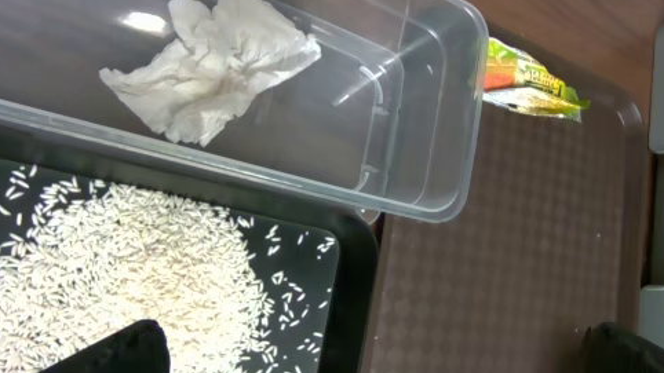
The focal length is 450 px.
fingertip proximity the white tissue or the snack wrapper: The white tissue.
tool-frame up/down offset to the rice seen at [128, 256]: Down 8 centimetres.
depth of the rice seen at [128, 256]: 26 centimetres.
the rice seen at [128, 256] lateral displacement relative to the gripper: Left 14 centimetres.
